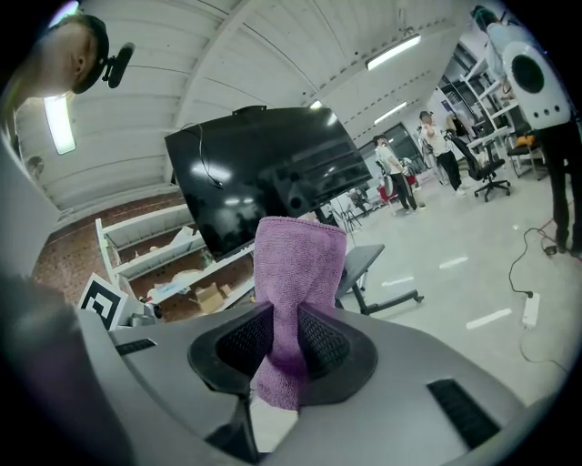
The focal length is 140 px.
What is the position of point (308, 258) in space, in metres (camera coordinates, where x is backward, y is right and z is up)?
(-0.111, 0.017, -0.020)

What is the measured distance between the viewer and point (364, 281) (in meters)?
1.48

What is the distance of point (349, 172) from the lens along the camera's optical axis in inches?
35.40

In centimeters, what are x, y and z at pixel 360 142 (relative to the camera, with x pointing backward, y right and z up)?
(-486.6, 310.7, 393.3)

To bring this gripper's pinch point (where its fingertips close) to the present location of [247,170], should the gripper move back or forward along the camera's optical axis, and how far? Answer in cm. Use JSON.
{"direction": "forward", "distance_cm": 53.9}

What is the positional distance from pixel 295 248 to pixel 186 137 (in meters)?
0.85

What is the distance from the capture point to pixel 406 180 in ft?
7.02

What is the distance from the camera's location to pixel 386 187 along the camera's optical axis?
2.46 m

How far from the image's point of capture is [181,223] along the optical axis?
1.82 m

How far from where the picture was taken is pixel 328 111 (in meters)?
0.91

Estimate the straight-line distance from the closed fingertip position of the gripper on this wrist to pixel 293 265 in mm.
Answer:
30

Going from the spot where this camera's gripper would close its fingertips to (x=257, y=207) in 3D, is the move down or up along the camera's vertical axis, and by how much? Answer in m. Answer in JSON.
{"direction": "up", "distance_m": 0.180}

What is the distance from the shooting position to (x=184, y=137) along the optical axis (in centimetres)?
52.8

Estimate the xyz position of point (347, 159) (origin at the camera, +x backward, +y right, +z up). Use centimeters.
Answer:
(-90.9, 44.6, 55.6)

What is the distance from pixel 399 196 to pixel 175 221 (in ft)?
13.54

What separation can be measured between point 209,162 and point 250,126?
330mm

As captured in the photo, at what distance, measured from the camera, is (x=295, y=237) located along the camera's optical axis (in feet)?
0.37

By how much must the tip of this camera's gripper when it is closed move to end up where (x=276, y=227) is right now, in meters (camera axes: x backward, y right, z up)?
(-0.010, -0.003, 0.058)

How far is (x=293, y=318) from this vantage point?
0.10 metres

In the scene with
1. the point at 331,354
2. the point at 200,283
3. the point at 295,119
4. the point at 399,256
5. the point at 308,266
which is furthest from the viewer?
the point at 200,283

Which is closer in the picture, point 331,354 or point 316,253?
point 331,354

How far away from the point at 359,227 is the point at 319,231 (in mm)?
4483

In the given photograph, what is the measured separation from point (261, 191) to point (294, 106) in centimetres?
267.9

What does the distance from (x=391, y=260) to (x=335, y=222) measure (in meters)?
2.55

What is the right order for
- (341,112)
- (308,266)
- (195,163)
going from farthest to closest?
1. (341,112)
2. (195,163)
3. (308,266)

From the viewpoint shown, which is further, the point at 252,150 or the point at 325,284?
the point at 252,150

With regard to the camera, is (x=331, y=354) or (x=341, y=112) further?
(x=341, y=112)
